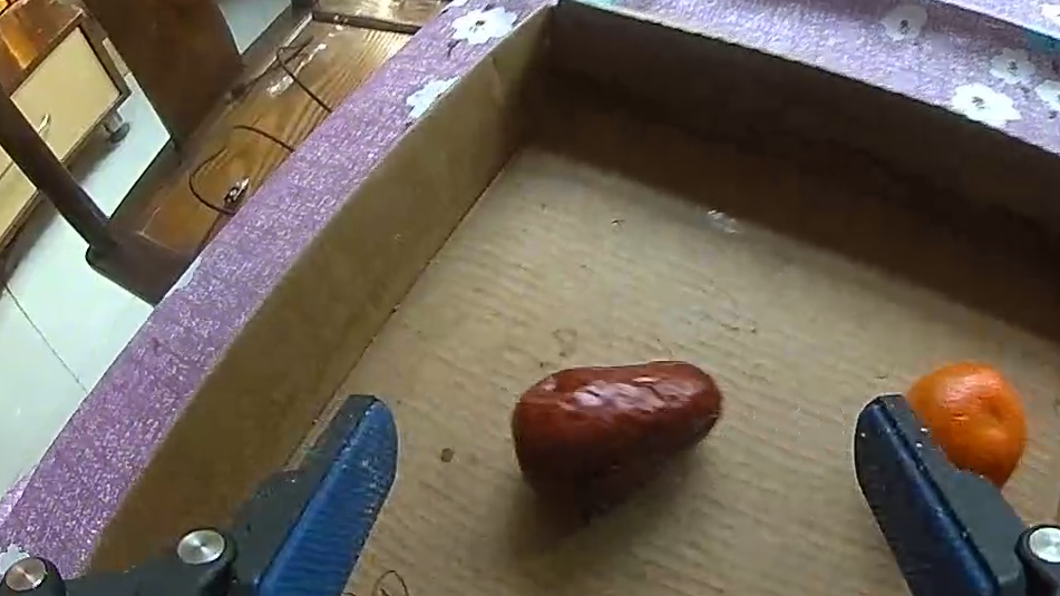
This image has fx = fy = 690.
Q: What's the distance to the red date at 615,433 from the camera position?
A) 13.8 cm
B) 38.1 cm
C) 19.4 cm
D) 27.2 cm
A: A)
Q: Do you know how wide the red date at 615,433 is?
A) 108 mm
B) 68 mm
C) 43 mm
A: C)
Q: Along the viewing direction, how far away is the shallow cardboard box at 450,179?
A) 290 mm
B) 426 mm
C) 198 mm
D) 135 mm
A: C)
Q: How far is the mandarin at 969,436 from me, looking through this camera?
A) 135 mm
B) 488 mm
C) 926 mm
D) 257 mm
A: A)
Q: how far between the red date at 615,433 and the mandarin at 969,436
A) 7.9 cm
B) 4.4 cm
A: A)
